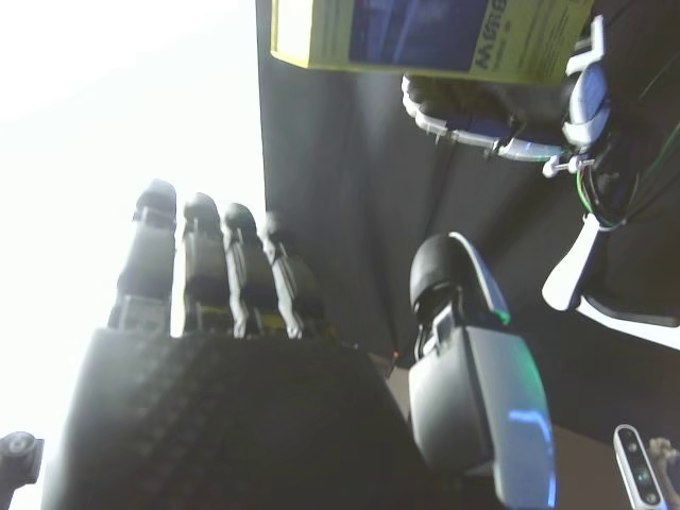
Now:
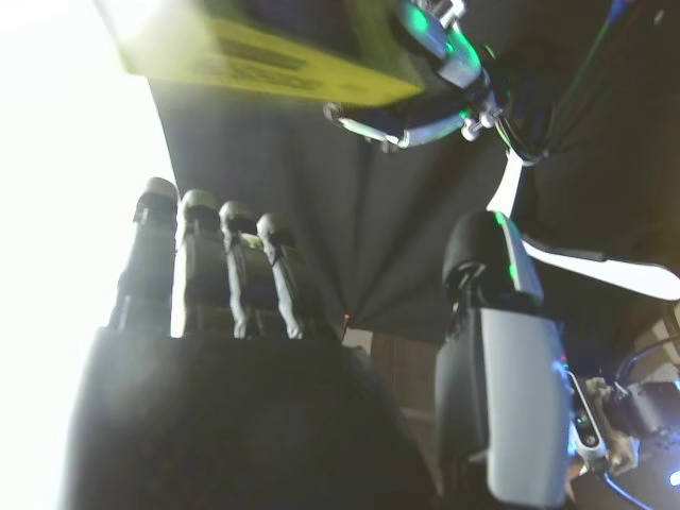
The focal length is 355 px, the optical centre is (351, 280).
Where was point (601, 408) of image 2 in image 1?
[665, 470]
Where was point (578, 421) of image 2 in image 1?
[639, 478]
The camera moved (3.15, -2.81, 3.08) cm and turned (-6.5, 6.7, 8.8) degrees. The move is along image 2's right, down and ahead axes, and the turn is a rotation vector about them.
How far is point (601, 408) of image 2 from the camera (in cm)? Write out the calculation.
Match in image 1: (665, 470)
Lens distortion: too large to triangulate
Estimated depth: about 32.9 cm
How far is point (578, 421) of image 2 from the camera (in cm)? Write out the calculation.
Match in image 1: (639, 478)
Lens distortion: too large to triangulate
Estimated depth: about 32.2 cm
